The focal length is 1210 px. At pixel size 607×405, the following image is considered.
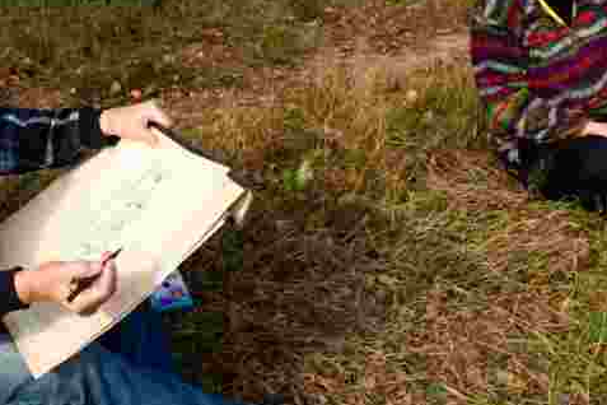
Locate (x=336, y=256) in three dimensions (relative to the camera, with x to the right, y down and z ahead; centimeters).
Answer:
(10, 17, 384)

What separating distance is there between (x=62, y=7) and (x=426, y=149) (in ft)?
9.79

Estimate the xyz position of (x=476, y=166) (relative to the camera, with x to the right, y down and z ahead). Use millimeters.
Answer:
(616, -131, 4386)

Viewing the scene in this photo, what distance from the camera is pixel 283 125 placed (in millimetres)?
4646

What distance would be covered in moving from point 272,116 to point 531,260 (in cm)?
131

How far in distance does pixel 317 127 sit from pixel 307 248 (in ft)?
2.80

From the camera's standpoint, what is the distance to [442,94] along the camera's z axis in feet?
16.0

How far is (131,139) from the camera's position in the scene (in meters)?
2.86

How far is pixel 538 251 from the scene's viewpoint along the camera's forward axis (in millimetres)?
3871

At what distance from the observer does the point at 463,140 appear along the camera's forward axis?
4.54m

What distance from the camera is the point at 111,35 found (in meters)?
6.39

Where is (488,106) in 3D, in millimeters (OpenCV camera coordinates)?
(579, -304, 3856)

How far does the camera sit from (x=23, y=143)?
2.91 meters

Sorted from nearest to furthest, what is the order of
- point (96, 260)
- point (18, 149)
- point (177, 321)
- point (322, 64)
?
point (96, 260) < point (18, 149) < point (177, 321) < point (322, 64)

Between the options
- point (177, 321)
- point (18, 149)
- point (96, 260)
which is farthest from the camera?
point (177, 321)

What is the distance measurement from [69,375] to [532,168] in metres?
2.04

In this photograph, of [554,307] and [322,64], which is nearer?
[554,307]

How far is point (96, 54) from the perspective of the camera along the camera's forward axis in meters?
6.20

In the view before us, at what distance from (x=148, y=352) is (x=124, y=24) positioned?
383 centimetres

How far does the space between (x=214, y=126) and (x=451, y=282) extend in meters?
1.39

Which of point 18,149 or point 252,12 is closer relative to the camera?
point 18,149

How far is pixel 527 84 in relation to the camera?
388 cm

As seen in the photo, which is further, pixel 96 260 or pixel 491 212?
pixel 491 212
